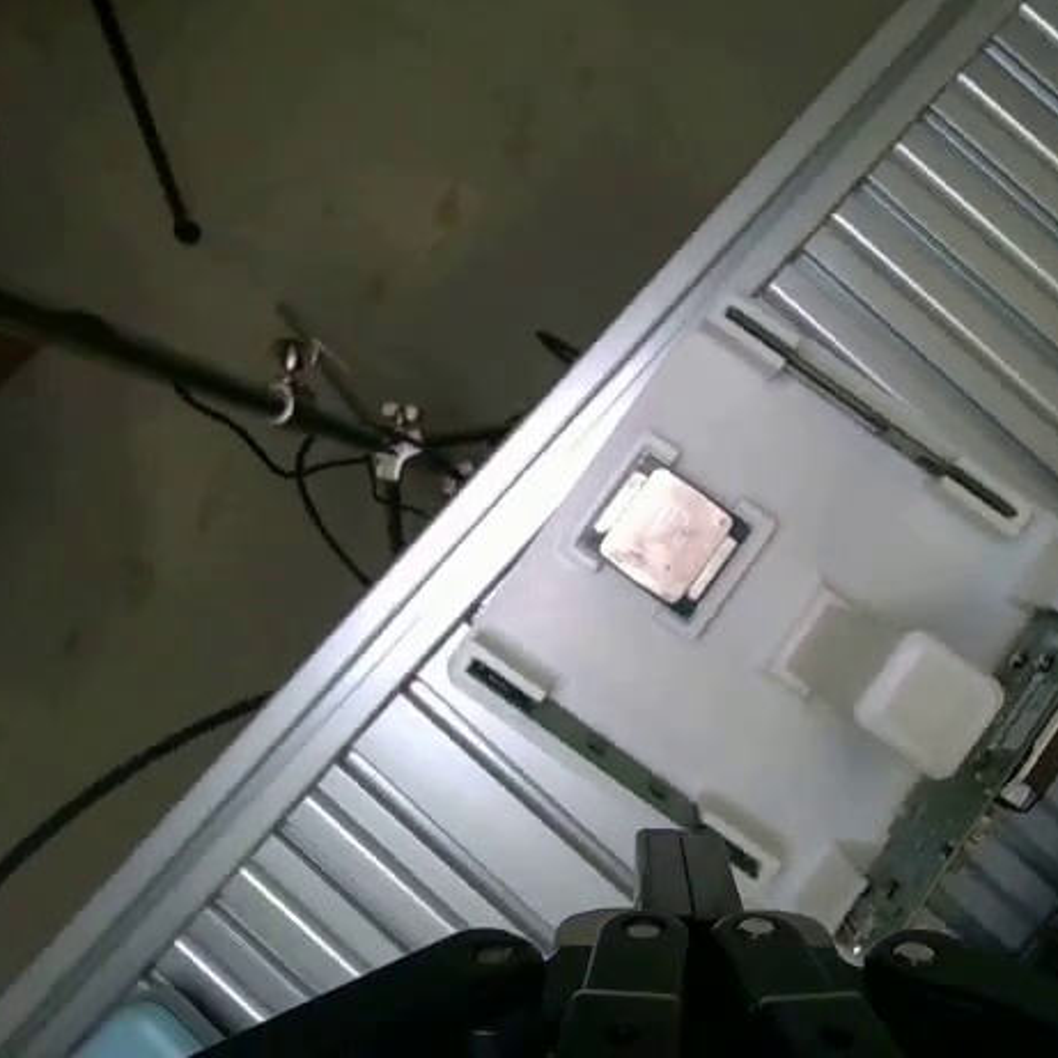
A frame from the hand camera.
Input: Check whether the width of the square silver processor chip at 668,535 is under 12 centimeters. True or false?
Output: true
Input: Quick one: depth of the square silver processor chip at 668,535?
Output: 35.0 centimeters
